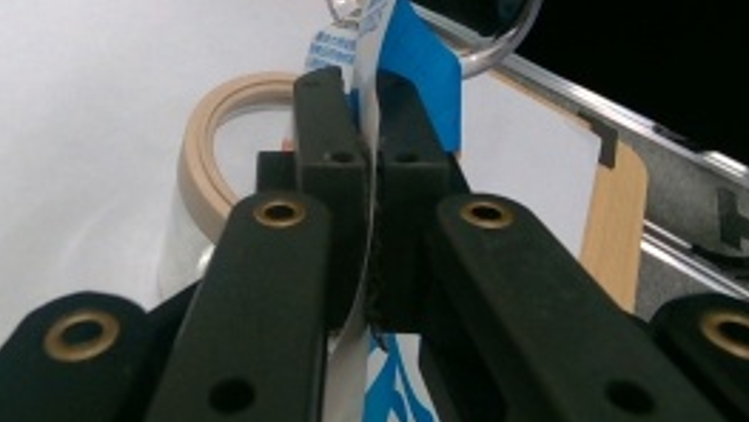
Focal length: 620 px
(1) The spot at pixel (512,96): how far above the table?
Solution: It's 0 mm up.
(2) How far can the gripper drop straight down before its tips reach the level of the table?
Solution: The drop is 178 mm.
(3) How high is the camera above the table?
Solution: It's 250 mm up.
